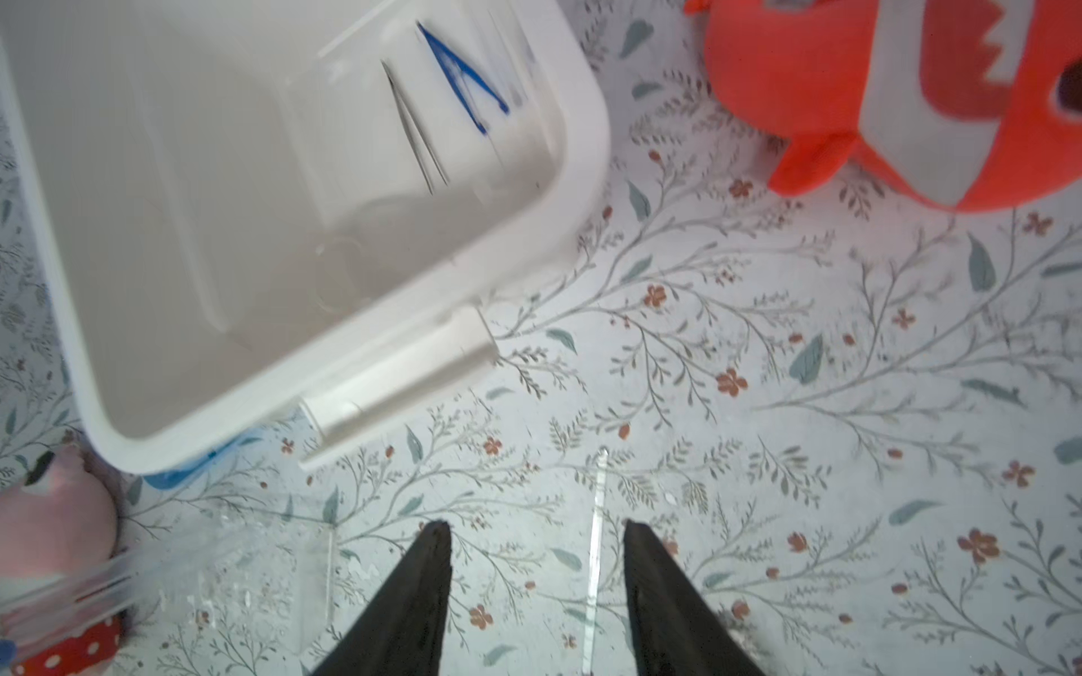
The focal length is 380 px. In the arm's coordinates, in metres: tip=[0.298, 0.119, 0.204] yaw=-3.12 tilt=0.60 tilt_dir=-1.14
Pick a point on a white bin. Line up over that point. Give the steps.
White bin: pixel (231, 271)
Where the gripper would land: (600, 422)
Error right in the picture ≈ -0.213 m
Error up in the picture ≈ 0.095 m
Picture right, in the arm's axes = (cos(yaw), sin(yaw)) = (cos(-3.12), sin(-3.12)) = (-1.000, -0.022)
Picture up, in the arm's axes = (-sin(yaw), cos(yaw)) = (0.022, -1.000)
Move = error right × picture right + error up × picture up = -0.213 × (-1.000, -0.022) + 0.095 × (0.022, -1.000) = (0.215, -0.090) m
Goal = tip + move = (0.298, 0.119) + (0.215, -0.090) = (0.513, 0.029) m
Length of the move = √(0.215² + (-0.090)²) = 0.233 m
Lined up before the move (within 0.02 m)? 0.233 ≥ 0.02, so no
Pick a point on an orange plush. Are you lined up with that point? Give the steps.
Orange plush: pixel (937, 90)
Where the gripper would land: (600, 422)
Error right in the picture ≈ 0.164 m
Error up in the picture ≈ 0.161 m
Picture right, in the arm's axes = (cos(yaw), sin(yaw)) = (cos(-3.12), sin(-3.12)) = (-1.000, -0.022)
Picture up, in the arm's axes = (-sin(yaw), cos(yaw)) = (0.022, -1.000)
Move = error right × picture right + error up × picture up = 0.164 × (-1.000, -0.022) + 0.161 × (0.022, -1.000) = (-0.160, -0.165) m
Goal = tip + move = (0.298, 0.119) + (-0.160, -0.165) = (0.138, -0.046) m
Length of the move = √((-0.160)² + (-0.165)²) = 0.230 m
Lined up (within 0.02 m)? 0.230 ≥ 0.02, so no
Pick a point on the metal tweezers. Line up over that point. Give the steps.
Metal tweezers: pixel (411, 123)
Where the gripper would land: (600, 422)
Error right in the picture ≈ -0.153 m
Error up in the picture ≈ 0.230 m
Picture right, in the arm's axes = (cos(yaw), sin(yaw)) = (cos(-3.12), sin(-3.12)) = (-1.000, -0.022)
Picture up, in the arm's axes = (-sin(yaw), cos(yaw)) = (0.022, -1.000)
Move = error right × picture right + error up × picture up = -0.153 × (-1.000, -0.022) + 0.230 × (0.022, -1.000) = (0.158, -0.227) m
Goal = tip + move = (0.298, 0.119) + (0.158, -0.227) = (0.456, -0.108) m
Length of the move = √(0.158² + (-0.227)²) = 0.277 m
Lined up before the move (within 0.02 m)? 0.277 ≥ 0.02, so no
